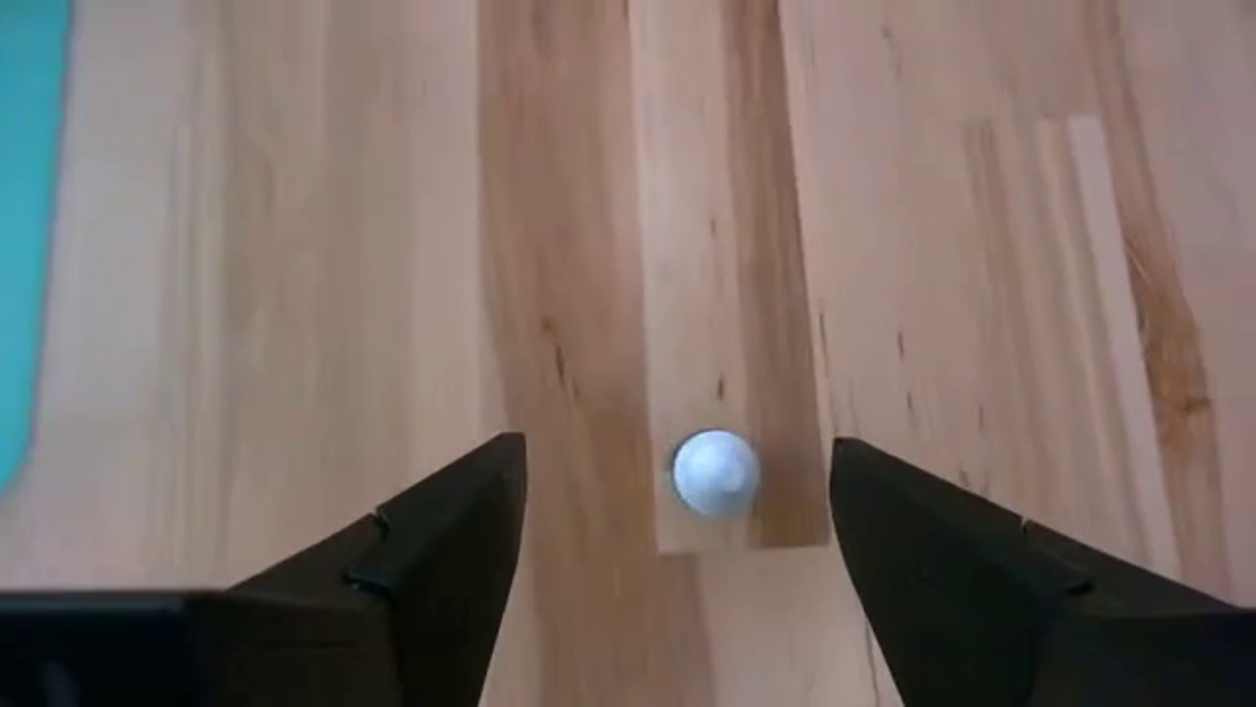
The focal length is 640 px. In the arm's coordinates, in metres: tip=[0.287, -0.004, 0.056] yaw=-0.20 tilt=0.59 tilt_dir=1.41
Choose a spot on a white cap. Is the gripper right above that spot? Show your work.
White cap: pixel (717, 462)
Going straight down, the gripper lands at: (686, 476)
Error right in the picture ≈ 0.006 m
Error up in the picture ≈ 0.002 m
Picture right, in the arm's axes = (cos(yaw), sin(yaw)) = (cos(-0.20), sin(-0.20)) = (0.980, -0.199)
Picture up, in the arm's axes = (-sin(yaw), cos(yaw)) = (0.199, 0.980)
Move = error right · picture right + error up · picture up = 0.006 · (0.980, -0.199) + 0.002 · (0.199, 0.980) = (0.006, 0.001) m
Target = tip + move = (0.287, -0.004) + (0.006, 0.001) = (0.293, -0.003) m
Distance to move = √(0.006² + 0.001²) = 0.006 m
Lined up (within 0.02 m)? 0.006 < 0.02, so yes
